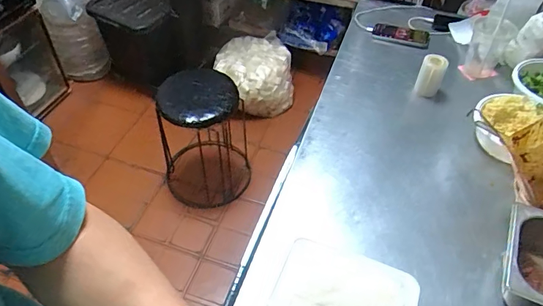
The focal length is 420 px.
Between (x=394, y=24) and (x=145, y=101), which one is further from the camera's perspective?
(x=145, y=101)

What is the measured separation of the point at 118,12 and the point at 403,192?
1.556 metres

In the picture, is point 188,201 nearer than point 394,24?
No

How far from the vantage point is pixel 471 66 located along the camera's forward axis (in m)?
1.040

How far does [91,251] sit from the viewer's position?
324 millimetres

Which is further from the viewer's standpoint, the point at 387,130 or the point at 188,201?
the point at 188,201

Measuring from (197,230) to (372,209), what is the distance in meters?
1.034

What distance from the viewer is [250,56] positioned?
1.901 metres

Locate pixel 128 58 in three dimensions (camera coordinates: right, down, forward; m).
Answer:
(-0.677, -0.445, 1.991)

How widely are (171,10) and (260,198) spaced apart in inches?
36.28

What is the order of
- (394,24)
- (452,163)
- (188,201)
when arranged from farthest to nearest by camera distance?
(188,201) → (394,24) → (452,163)

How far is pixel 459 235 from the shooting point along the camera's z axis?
71.8 centimetres

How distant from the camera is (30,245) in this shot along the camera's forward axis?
300mm

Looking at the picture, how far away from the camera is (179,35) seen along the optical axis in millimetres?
1888

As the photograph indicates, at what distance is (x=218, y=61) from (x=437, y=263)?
1.476m

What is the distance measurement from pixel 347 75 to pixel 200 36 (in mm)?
1127

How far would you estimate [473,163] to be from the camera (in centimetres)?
84.2

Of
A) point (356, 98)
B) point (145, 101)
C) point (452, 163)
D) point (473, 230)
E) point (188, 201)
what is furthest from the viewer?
point (145, 101)

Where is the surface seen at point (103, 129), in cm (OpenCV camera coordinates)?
(-91.5, -13.0, 229.3)

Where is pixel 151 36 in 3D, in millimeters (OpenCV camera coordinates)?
(-513, -497, 1802)

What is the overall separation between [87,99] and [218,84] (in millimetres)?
1104

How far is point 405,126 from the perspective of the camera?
3.021 feet

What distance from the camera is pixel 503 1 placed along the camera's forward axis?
3.138 feet
